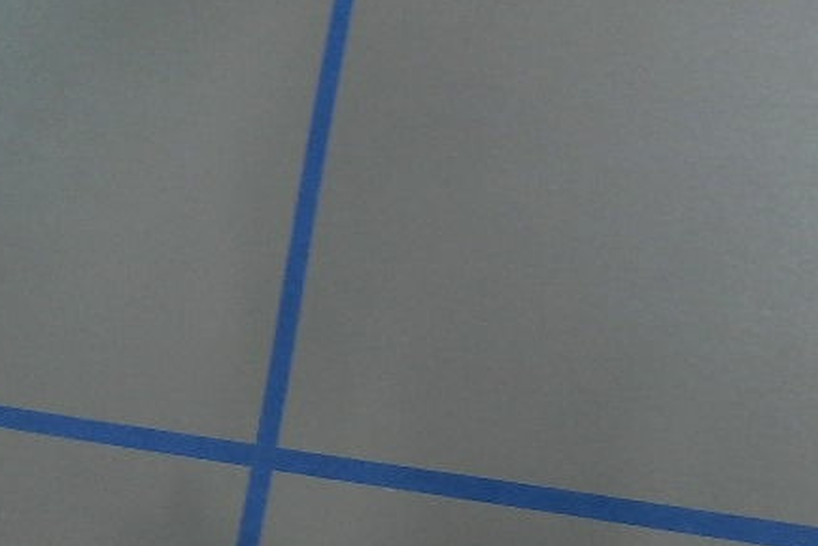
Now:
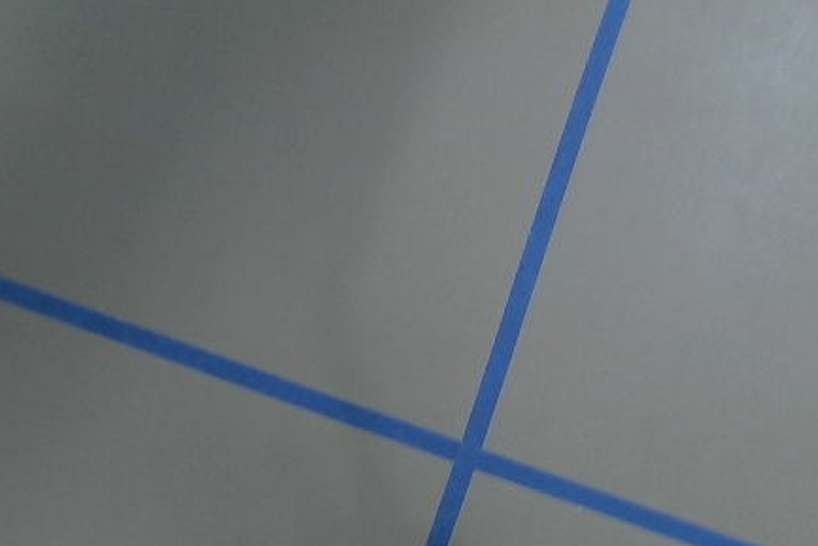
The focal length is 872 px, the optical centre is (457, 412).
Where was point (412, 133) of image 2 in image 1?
[258, 183]
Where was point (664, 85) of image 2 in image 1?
[503, 74]
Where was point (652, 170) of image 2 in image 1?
[506, 158]
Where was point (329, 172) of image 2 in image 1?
[183, 239]
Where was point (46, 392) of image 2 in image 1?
out of view
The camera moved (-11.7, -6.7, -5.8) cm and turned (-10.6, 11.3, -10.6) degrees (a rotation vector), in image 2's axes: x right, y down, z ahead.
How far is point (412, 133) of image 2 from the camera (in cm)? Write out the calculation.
Match in image 1: (258, 183)
Lens distortion: small
Without the rotation = (258, 183) rotated by (10.6, -11.3, 10.6) degrees = (113, -78)
Disparity in x = 113 - 412 = -299 px
Pixels from centre = 113 - 457 = -344 px
Depth = (focal length * move right - pixels from centre * move ahead) / disparity = (872 * (-11.7) - (-344) * (-5.8)) / (-299) = (-10202.4 - 1995.2) / (-299) = -12197.6 / (-299) = 40.8 cm
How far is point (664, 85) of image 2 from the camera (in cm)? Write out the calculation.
Match in image 1: (503, 74)
Lens distortion: small
Without the rotation = (503, 74) rotated by (10.6, -11.3, 10.6) degrees = (411, -129)
Disparity in x = 411 - 664 = -253 px
Pixels from centre = 411 - 457 = -46 px
Depth = (focal length * move right - pixels from centre * move ahead) / disparity = (872 * (-11.7) - (-46) * (-5.8)) / (-253) = (-10202.4 - 266.8) / (-253) = -10469.2 / (-253) = 41.4 cm
